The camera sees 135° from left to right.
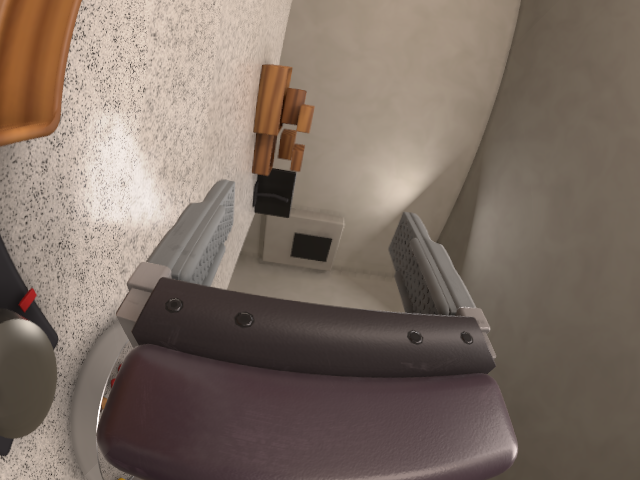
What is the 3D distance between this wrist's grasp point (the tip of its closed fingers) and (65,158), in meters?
0.304

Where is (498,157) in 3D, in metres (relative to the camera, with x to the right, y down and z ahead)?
(1.733, -0.801, 2.158)

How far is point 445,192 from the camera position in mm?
2827

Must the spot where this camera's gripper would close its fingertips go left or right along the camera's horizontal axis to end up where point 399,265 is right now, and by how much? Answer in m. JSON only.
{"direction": "right", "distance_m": 0.045}

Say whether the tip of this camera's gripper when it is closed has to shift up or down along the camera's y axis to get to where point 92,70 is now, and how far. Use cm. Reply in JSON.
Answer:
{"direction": "up", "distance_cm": 19.0}

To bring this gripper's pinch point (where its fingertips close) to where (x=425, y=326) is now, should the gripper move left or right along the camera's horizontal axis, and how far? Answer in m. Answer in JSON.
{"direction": "right", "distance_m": 0.031}

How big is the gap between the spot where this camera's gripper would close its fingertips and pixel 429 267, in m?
0.069

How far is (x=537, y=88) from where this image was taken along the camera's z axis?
1554mm

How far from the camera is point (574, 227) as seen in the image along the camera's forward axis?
126.4cm

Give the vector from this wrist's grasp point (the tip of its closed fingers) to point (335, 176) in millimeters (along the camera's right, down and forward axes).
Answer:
(161, -641, 2588)

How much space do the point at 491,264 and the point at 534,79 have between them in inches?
69.86

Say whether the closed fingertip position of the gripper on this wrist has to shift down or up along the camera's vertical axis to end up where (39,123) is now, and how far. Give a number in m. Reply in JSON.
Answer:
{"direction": "up", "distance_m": 0.059}

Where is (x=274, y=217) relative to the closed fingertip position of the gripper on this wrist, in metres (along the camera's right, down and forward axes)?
(-0.481, -0.226, 2.696)

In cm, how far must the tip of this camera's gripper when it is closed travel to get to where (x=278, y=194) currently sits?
171.2

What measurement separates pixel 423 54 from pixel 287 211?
1934 millimetres

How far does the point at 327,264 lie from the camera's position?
10.592 feet

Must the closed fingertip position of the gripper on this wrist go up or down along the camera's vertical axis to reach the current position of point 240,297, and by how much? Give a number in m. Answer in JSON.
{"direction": "down", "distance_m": 0.028}

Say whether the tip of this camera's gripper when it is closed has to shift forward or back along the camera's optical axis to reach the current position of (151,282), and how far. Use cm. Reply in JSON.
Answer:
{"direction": "back", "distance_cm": 8.2}

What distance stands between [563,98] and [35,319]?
271.1 cm

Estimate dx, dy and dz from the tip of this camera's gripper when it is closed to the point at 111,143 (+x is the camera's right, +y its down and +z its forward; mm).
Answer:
(-292, -123, 134)
